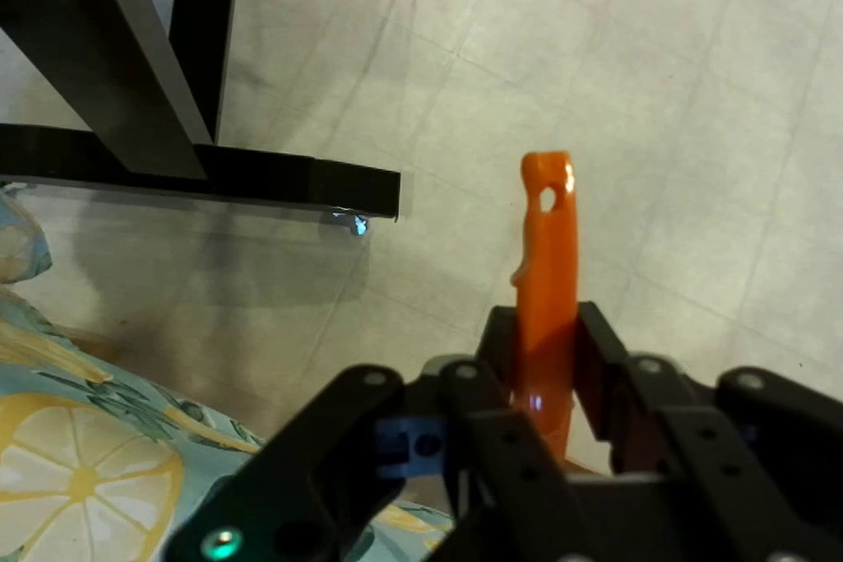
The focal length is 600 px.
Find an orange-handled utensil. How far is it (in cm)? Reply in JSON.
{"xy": [548, 248], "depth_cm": 15.8}
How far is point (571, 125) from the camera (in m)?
1.141
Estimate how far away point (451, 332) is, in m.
1.024
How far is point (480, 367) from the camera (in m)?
0.129
